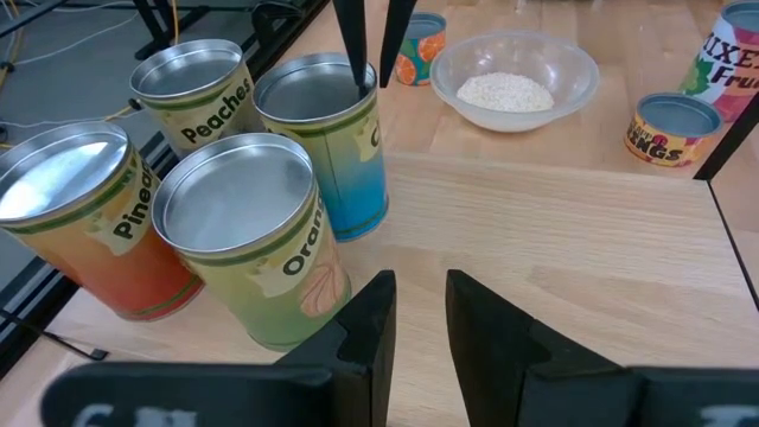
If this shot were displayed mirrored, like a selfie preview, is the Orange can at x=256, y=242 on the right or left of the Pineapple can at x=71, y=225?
left
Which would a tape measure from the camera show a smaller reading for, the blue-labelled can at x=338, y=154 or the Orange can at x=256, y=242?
the Orange can
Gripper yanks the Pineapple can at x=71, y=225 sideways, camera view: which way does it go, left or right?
right
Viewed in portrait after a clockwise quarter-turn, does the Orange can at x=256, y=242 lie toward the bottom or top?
top
